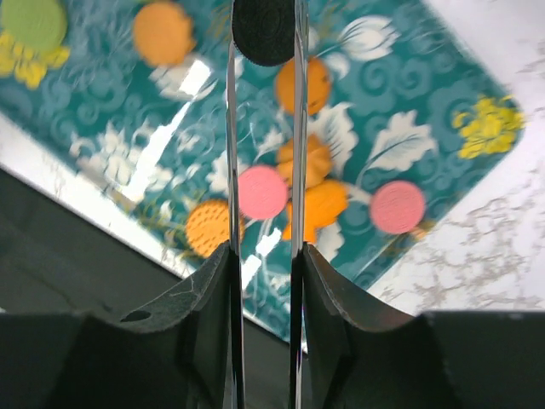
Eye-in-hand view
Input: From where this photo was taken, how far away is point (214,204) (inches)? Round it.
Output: 10 inches from the camera.
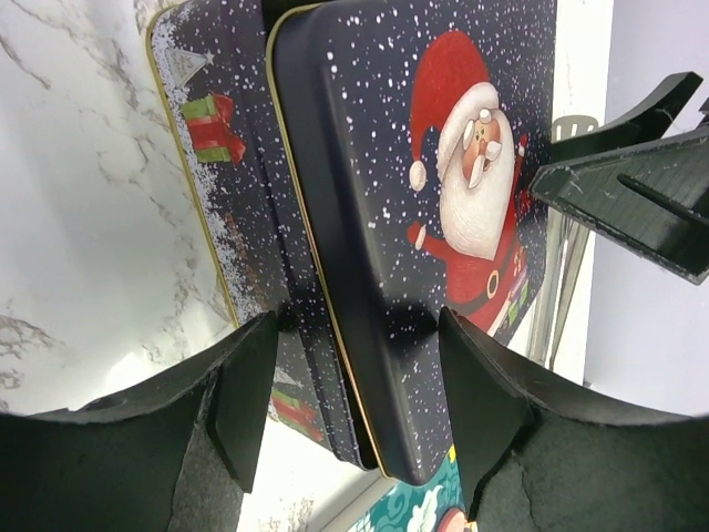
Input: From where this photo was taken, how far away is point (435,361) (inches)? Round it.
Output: 6 inches from the camera.
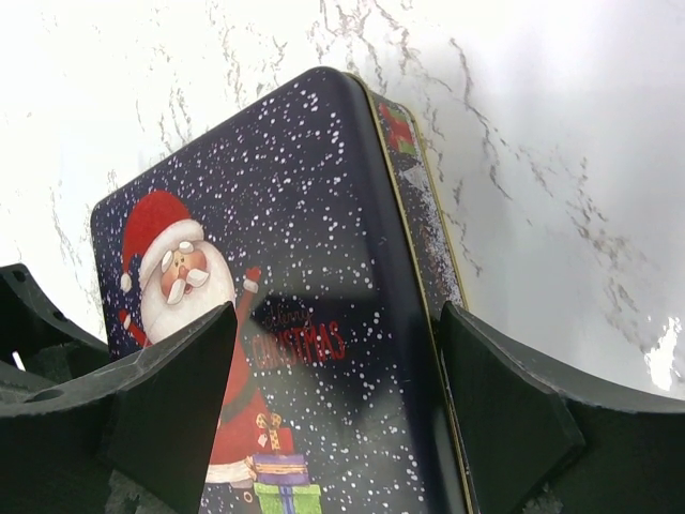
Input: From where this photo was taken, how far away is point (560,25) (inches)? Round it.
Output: 6 inches from the camera.
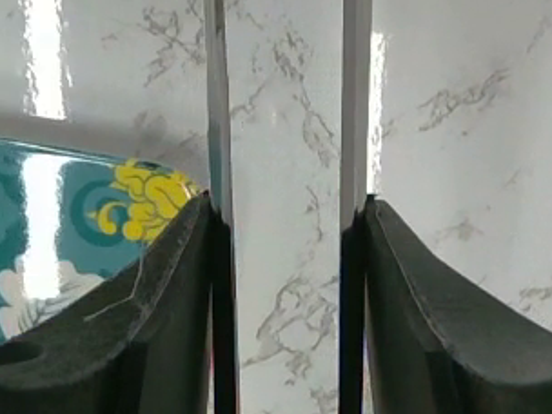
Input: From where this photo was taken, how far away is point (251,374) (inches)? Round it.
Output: 13 inches from the camera.
